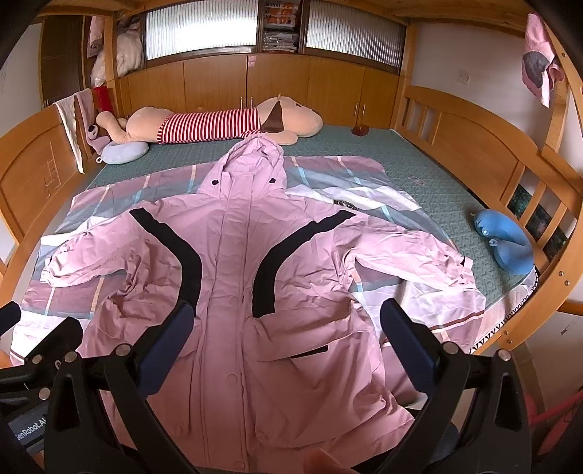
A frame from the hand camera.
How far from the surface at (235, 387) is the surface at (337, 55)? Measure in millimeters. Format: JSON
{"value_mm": 1670}
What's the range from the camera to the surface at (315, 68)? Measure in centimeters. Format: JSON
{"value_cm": 109.7}
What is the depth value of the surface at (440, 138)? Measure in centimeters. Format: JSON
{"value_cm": 101.0}
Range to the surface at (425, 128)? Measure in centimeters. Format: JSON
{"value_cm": 111.8}
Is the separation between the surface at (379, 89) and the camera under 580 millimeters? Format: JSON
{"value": false}
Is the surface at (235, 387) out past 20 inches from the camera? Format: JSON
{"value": false}
